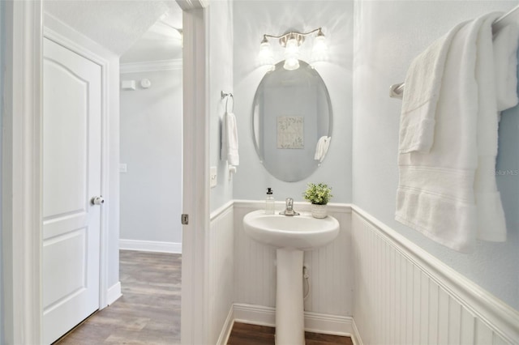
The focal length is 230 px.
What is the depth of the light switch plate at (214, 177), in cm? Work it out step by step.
Edges: (213, 166), (213, 187)
Actual size ≈ 12.4 cm
Size in pixels = 187 − 166 = 21 px
Depth = focal length × actual size / size in pixels = 230 × 12.4 / 21 = 135.8 cm
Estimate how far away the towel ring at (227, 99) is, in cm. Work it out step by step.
Edges: (226, 92), (226, 111)
Actual size ≈ 13.6 cm
Size in pixels = 111 − 92 = 19 px
Depth = focal length × actual size / size in pixels = 230 × 13.6 / 19 = 164.6 cm
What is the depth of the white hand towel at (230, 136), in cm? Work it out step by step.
Edges: (230, 112), (230, 165)
Actual size ≈ 34.7 cm
Size in pixels = 165 − 112 = 53 px
Depth = focal length × actual size / size in pixels = 230 × 34.7 / 53 = 150.6 cm
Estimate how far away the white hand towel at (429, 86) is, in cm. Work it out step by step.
Edges: (458, 24), (421, 152)
Actual size ≈ 33.0 cm
Size in pixels = √((458 − 421)² + (152 − 24)²) = 133 px
Depth = focal length × actual size / size in pixels = 230 × 33.0 / 133 = 57.1 cm
